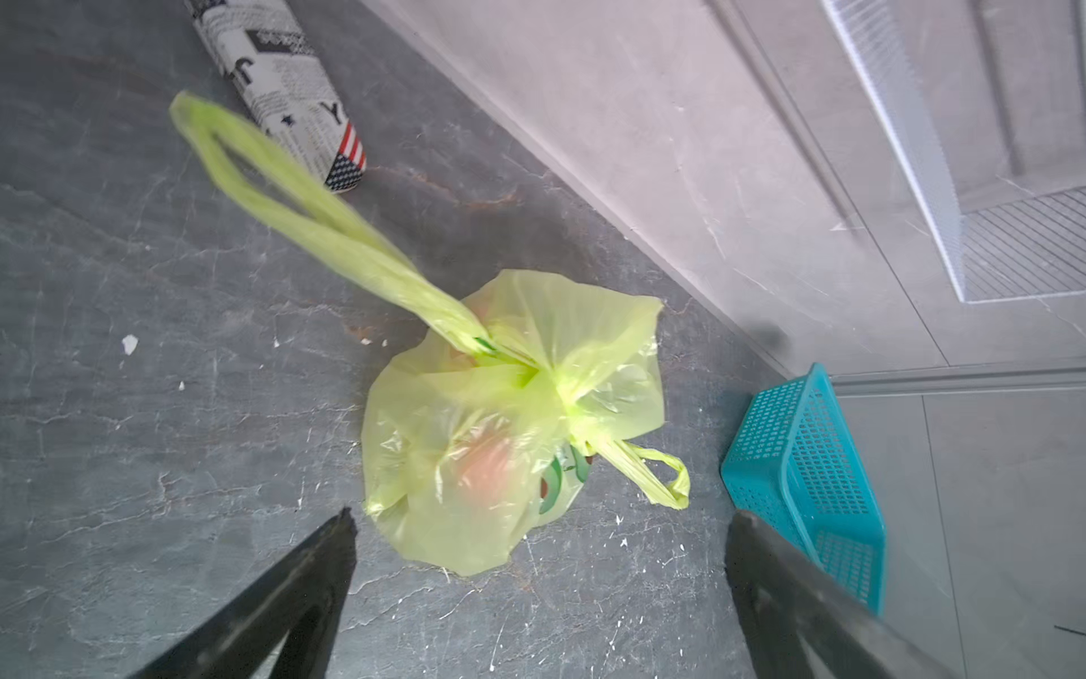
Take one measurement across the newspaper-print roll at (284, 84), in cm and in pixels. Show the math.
Real size ≈ 6.2 cm
Opposite edges: (246, 107), (321, 64)
Apparent size = √((321 − 246)² + (107 − 64)²) = 86 px
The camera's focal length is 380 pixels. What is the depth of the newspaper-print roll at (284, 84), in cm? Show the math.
Distance from the camera = focal length × real size ÷ apparent size = 380 × 6.2 ÷ 86 = 27.4 cm
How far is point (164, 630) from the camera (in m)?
0.21
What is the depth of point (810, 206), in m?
0.46
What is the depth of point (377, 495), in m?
0.27
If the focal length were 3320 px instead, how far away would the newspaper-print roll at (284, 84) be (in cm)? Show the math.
Distance from the camera = focal length × real size ÷ apparent size = 3320 × 6.2 ÷ 86 = 239.3 cm
